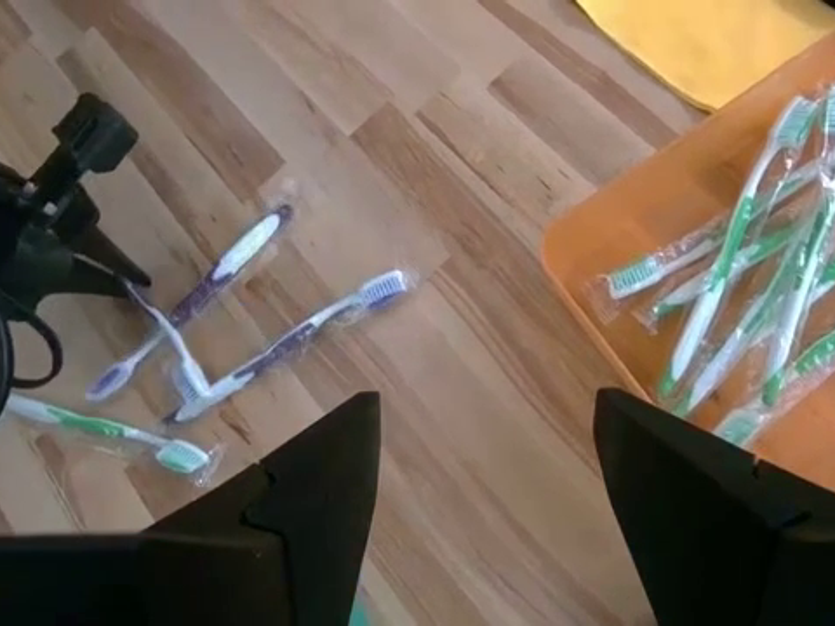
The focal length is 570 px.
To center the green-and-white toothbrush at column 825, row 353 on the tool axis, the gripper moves 7.8 in right and 2.8 in down.
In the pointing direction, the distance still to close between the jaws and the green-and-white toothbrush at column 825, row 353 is 7.2 in.
